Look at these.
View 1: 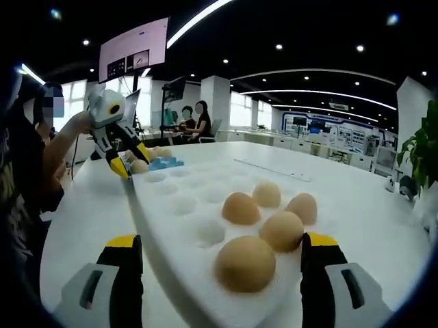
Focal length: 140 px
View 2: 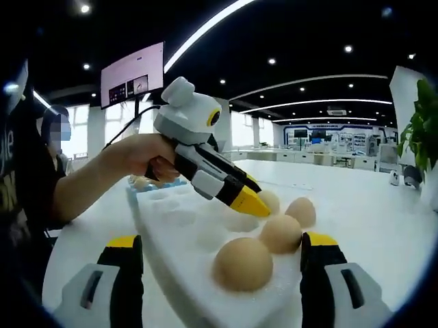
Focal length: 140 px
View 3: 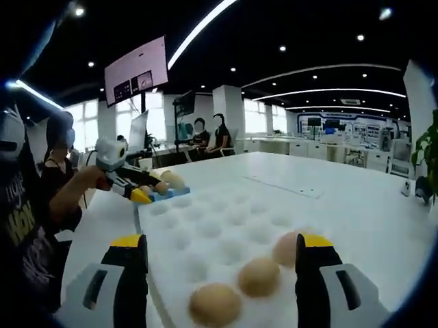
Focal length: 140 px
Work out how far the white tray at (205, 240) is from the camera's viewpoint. 18.0 centimeters
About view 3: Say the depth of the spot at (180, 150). 223.1 centimeters
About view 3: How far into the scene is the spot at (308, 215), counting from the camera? 25.6 centimeters
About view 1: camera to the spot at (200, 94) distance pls 484.9 centimeters
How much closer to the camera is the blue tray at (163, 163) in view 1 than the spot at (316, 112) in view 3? 503.5 centimeters
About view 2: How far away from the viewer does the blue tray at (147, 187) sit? 31.2 centimeters
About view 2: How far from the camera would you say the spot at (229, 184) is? 15.1 centimeters
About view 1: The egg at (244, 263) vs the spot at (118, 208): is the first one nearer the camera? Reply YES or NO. YES
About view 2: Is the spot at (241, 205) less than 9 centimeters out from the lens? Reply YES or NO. NO
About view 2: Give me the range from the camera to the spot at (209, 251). 11.3 centimeters
